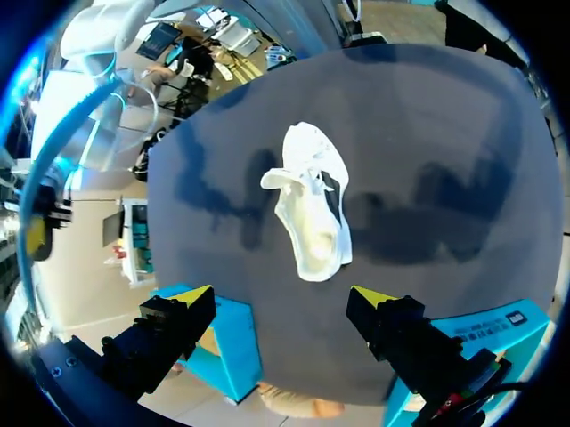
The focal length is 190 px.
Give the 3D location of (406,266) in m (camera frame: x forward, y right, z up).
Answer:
(0.288, 0.229, -0.090)

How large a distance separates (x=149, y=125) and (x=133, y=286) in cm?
168.9

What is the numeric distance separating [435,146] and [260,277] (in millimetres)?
487

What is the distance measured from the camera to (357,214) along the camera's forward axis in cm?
33.4

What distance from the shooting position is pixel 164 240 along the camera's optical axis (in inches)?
27.07

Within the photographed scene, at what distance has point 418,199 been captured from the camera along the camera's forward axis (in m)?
0.276

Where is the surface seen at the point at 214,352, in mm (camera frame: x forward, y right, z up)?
(570, -274, -535)

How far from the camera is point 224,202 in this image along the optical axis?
49.4 cm

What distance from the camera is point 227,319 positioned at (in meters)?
0.386

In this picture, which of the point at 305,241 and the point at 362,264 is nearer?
the point at 305,241

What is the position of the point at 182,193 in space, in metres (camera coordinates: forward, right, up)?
(0.602, -0.362, 0.088)

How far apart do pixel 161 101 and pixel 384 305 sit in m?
2.351

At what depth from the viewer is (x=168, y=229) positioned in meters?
0.662

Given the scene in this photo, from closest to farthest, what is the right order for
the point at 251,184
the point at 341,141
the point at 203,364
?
the point at 341,141
the point at 251,184
the point at 203,364

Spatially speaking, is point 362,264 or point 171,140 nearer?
point 362,264

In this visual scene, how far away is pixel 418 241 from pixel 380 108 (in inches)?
10.55

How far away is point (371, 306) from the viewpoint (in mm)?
74

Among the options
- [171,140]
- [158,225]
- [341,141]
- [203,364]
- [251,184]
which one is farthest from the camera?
[158,225]

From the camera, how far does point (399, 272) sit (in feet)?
0.967

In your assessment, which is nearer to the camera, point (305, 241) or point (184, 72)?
point (305, 241)

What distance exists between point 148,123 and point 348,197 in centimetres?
225.4

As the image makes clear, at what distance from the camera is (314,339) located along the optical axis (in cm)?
37.9

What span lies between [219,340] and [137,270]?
1658 mm
